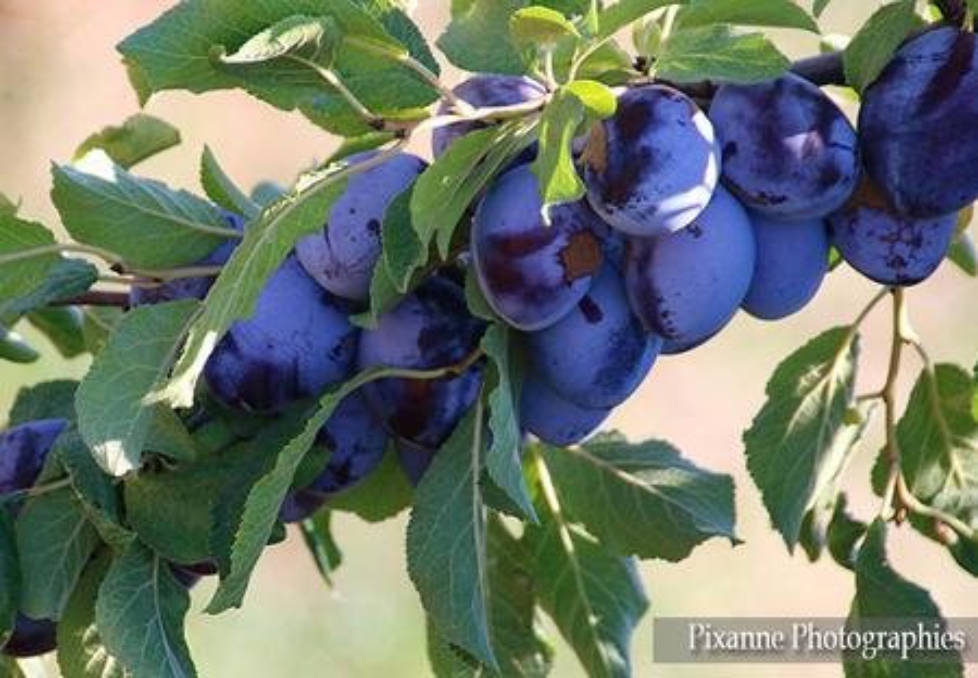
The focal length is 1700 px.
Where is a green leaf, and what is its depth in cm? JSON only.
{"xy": [453, 542], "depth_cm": 42.3}
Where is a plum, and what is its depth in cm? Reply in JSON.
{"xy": [422, 348], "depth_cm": 43.7}
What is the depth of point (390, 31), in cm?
41.7
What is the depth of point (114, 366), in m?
0.40
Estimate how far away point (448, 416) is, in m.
0.44
